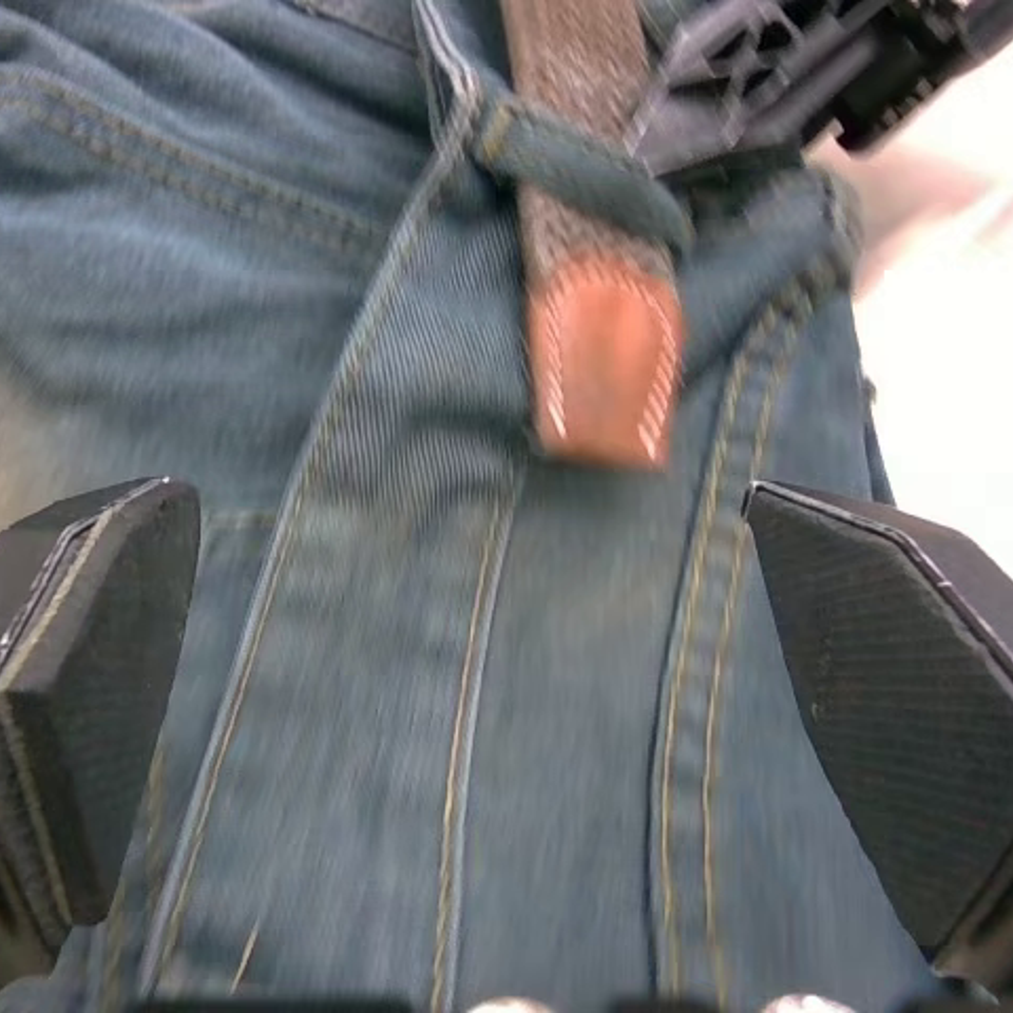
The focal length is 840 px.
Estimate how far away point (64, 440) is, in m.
0.17
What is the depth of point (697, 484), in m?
0.18
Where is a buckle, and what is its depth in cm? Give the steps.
Position in the image: (760, 74)
Edges: (649, 94), (1000, 47)
Span in pixels = sqrt((1000 - 649)**2 + (94 - 47)**2) = 354 px
Real span ~ 7.3 cm
Distance = focal length * real span / span in pixels = 840 * 7.3 / 354 = 17.3 cm
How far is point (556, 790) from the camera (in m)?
0.15
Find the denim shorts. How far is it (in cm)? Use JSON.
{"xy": [66, 247], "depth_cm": 18.4}
